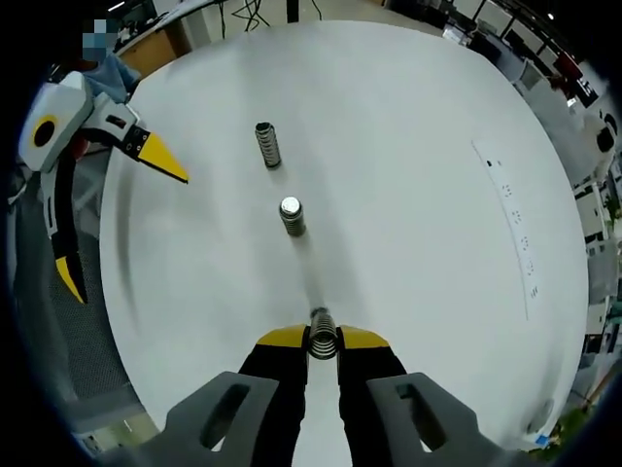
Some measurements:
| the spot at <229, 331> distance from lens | 16 cm. |
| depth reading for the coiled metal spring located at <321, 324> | 12 cm. |
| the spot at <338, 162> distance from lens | 19 cm. |
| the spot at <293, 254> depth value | 17 cm. |
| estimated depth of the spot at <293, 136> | 20 cm. |
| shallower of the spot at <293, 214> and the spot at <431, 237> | The spot at <293, 214>. |
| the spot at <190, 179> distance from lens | 18 cm. |
